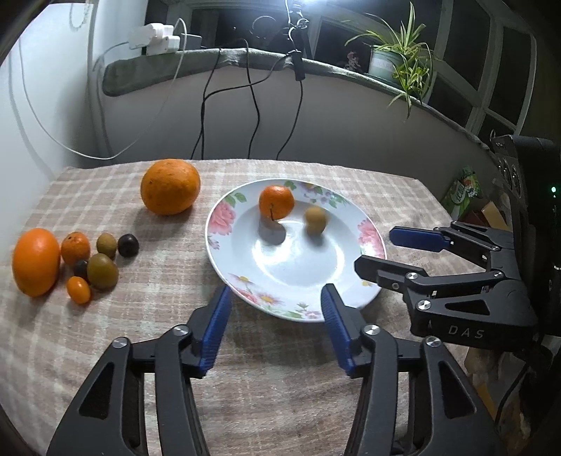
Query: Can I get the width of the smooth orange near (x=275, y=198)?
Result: 3.6 cm
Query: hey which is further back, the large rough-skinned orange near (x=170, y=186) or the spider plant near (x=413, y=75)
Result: The spider plant
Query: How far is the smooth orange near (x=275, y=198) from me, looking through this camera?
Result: 21.3 cm
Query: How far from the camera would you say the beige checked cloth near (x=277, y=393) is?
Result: 12.1 cm
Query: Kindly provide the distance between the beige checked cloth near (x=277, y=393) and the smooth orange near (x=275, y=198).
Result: 17.3 cm
